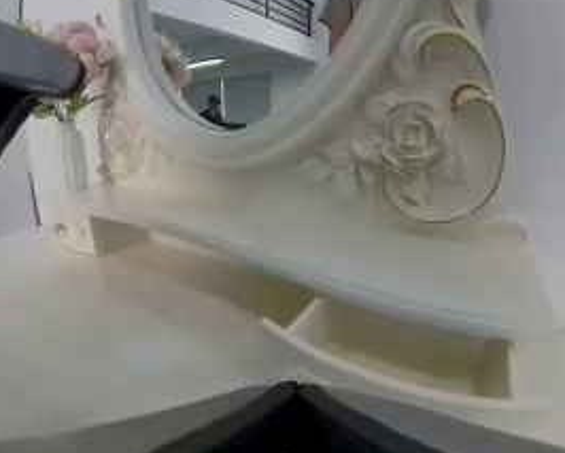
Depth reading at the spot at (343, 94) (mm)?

299 millimeters

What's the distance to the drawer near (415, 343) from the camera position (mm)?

215 millimeters

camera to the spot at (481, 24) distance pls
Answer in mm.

225 millimeters

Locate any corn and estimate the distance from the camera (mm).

not in view

